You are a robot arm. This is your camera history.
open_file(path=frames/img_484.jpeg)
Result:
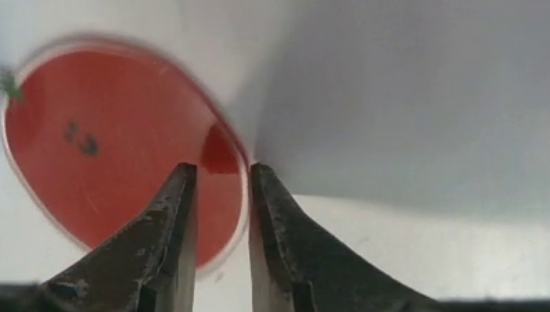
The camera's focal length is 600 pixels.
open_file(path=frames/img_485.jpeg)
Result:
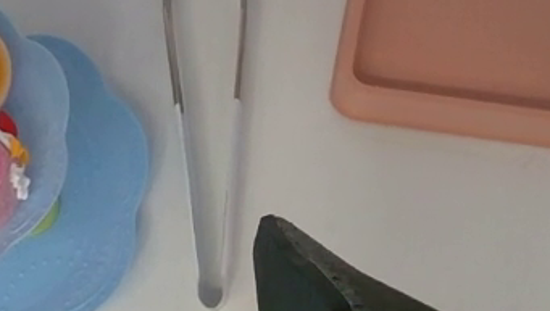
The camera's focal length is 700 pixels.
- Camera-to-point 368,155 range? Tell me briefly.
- Along the camera's viewing axis, point 368,155 is 0.501 meters out.
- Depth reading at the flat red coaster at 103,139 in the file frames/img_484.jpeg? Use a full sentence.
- In camera coordinates, the flat red coaster at 103,139 in the file frames/img_484.jpeg has a depth of 0.161 meters.
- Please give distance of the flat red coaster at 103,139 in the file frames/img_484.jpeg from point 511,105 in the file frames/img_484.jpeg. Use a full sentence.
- Point 511,105 in the file frames/img_484.jpeg lies at a distance from the flat red coaster at 103,139 in the file frames/img_484.jpeg of about 0.103 meters.
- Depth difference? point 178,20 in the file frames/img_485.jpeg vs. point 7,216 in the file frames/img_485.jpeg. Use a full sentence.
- Along the optical axis, point 178,20 in the file frames/img_485.jpeg is offset behind point 7,216 in the file frames/img_485.jpeg by 0.162 meters.
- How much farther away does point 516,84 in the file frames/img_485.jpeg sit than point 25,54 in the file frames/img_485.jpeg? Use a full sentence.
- Behind point 25,54 in the file frames/img_485.jpeg, at a greater camera distance, sits point 516,84 in the file frames/img_485.jpeg, by 0.099 meters.
